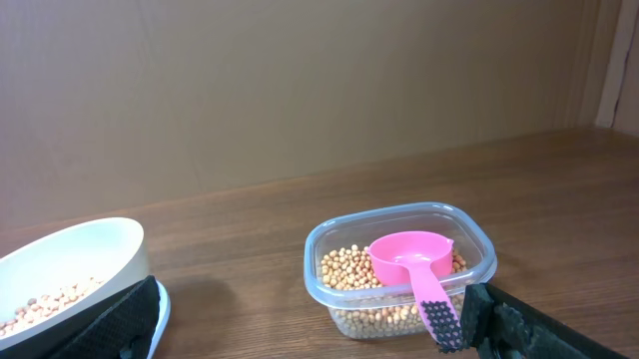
How far to the side of the end effector does the pink scoop lie in inches? Digits only. Count right as positive.
3.7
What lateral offset separates the white bowl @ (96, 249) from the gripper's fingertips in inches? Digits only. Positive means right.
-10.2
What advance is still needed to bring the fingertips level with the pink scoop in inches? Digits only.
7.4
Along the direction of approach, how far does the white bowl lie ahead of the tips in inches? Digits only.
9.1
